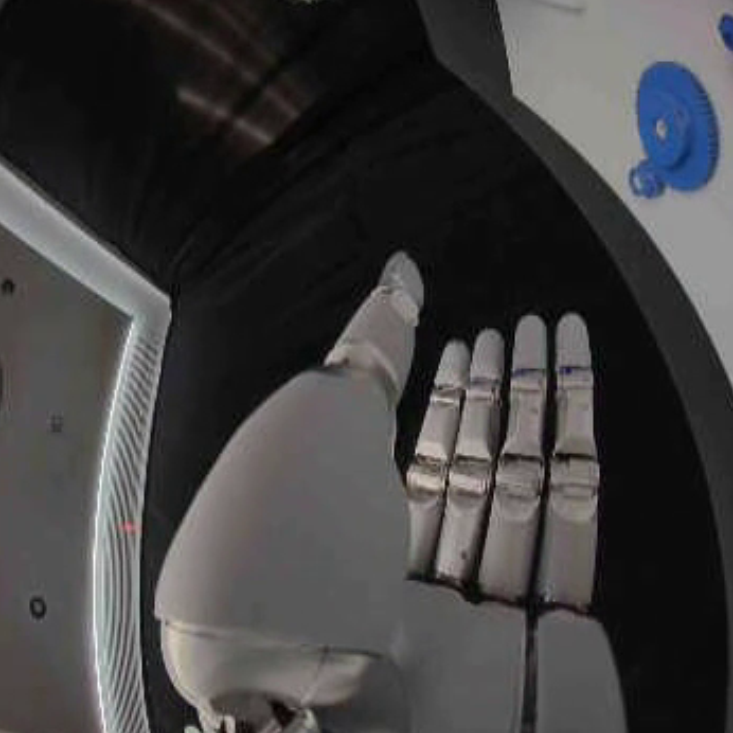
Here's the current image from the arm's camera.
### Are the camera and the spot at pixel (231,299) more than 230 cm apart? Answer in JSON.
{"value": false}

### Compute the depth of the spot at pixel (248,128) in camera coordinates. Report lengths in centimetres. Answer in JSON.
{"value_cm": 117.9}

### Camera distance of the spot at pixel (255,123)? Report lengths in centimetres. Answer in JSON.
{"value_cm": 117.2}

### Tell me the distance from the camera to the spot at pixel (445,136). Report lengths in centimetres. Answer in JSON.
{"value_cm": 99.7}

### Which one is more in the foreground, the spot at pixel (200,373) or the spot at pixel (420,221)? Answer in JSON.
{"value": "spot at pixel (420,221)"}

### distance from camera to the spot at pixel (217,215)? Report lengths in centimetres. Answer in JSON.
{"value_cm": 149.7}

